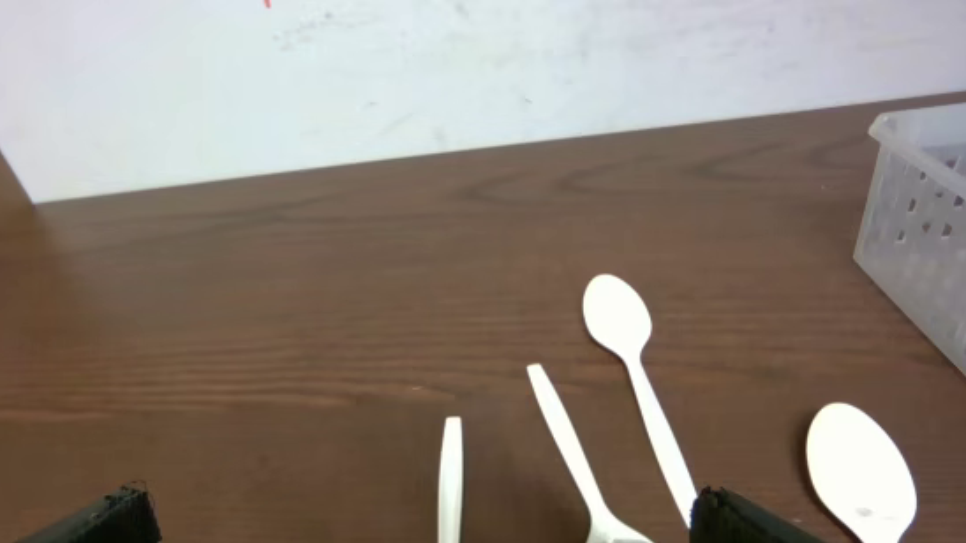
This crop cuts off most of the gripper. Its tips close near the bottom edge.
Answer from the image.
**Question:** Give the along-axis distance from the fingertip plane to the container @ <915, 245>.
[A] 21.8 centimetres
[B] 13.4 centimetres
**Answer:** [A] 21.8 centimetres

**Question:** Does reaching the white spoon @ <617, 319> mean moving the hand left or right?
[A] right
[B] left
**Answer:** [A] right

**Question:** Report the distance the white handle @ <672, 466> lies ahead of the fingertips along the gripper's heading.
[A] 3.9 centimetres
[B] 27.0 centimetres
[C] 14.2 centimetres
[D] 7.4 centimetres
**Answer:** [C] 14.2 centimetres

**Question:** What is the lateral distance, with direction, from the gripper tips to the white handle @ <672, 466>?
[A] left by 12.2 centimetres
[B] right by 12.2 centimetres
**Answer:** [B] right by 12.2 centimetres

**Question:** What lateral offset do the fingertips have to make up to be aligned with the container?
[A] right by 26.6 centimetres
[B] left by 26.6 centimetres
**Answer:** [A] right by 26.6 centimetres

**Question:** Given the gripper's current pointing direction, how far ahead of the fingertips is the white spoon @ <617, 319>?
[A] 24.1 centimetres
[B] 15.3 centimetres
[C] 9.7 centimetres
**Answer:** [A] 24.1 centimetres

